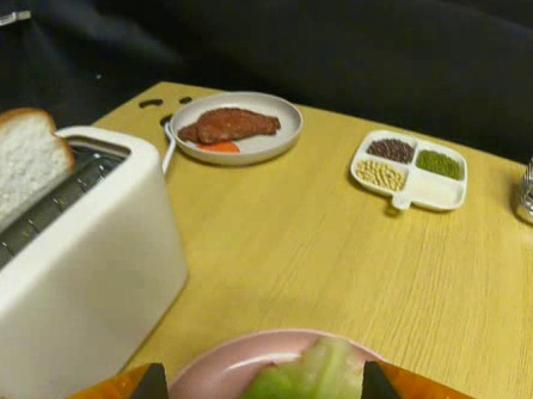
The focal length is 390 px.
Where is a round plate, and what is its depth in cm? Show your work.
Pixel: (262, 147)
Opposite edges: (172, 129), (300, 129)
Size in pixels = 300 − 172 = 128 px
Real size ≈ 20.0 cm
Depth = focal length × real size ÷ size in pixels = 390 × 20.0 ÷ 128 = 60.9 cm
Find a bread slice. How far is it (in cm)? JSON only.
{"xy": [12, 157], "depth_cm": 21.9}
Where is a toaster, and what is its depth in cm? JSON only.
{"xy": [34, 302], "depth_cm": 18.2}
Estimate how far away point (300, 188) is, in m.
0.50
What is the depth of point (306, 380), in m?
0.26
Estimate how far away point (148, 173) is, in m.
0.25
